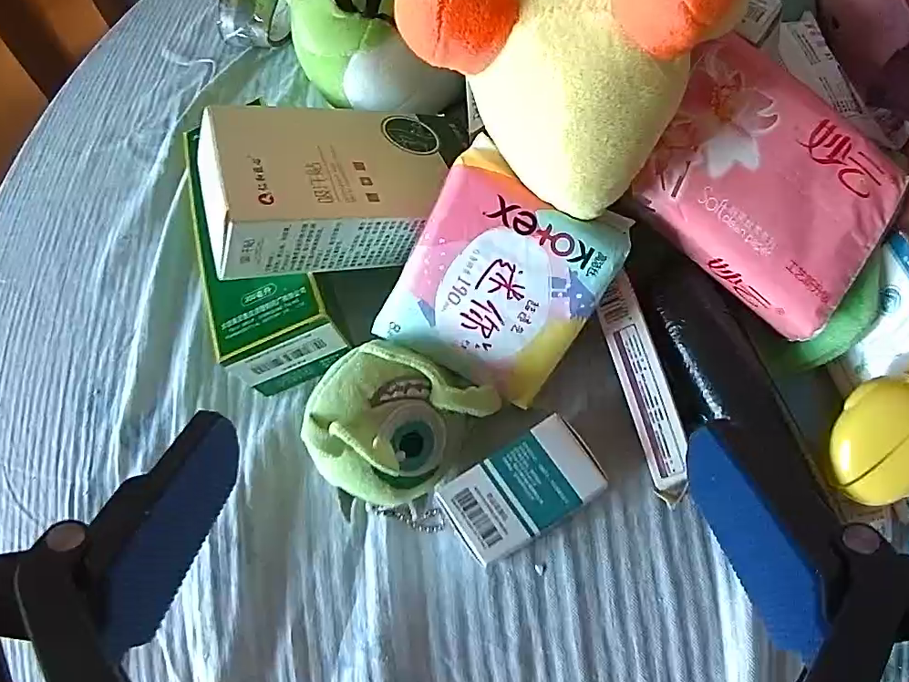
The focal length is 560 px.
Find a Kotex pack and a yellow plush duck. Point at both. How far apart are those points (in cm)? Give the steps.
Kotex pack: at (503, 282), depth: about 20.7 cm
Yellow plush duck: at (574, 27), depth: about 15.6 cm
Gap across the image: about 8.0 cm
Depth gap = 20.7 - 15.6 = 5.1 cm
Total distance = sqrt(gap across the image^2 + depth gap^2) = sqrt(8.0^2 + 5.1^2) = 9.5 cm
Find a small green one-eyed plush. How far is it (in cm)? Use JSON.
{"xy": [392, 427], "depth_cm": 20.1}
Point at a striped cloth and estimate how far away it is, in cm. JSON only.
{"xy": [365, 664], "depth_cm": 19.6}
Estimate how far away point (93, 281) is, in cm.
32.1
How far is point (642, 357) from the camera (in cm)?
21.9
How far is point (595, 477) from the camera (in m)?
0.20
